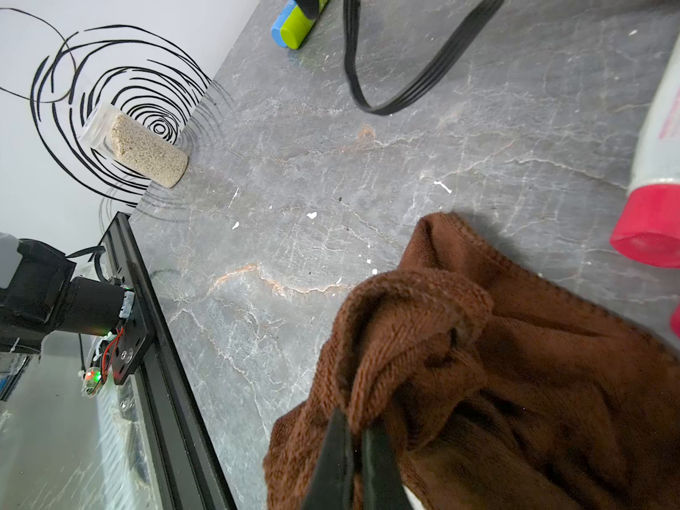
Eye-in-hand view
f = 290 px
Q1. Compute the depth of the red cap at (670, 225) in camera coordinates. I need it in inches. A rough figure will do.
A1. Approximately 4 inches.

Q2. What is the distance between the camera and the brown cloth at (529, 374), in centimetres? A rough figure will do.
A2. 12 centimetres, roughly.

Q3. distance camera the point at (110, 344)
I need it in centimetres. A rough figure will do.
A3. 37 centimetres, roughly.

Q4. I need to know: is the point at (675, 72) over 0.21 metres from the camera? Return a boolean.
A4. false

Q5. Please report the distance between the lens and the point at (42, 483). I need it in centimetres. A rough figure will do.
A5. 39 centimetres or so.

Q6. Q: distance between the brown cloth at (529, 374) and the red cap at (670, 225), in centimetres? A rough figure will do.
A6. ~7 centimetres

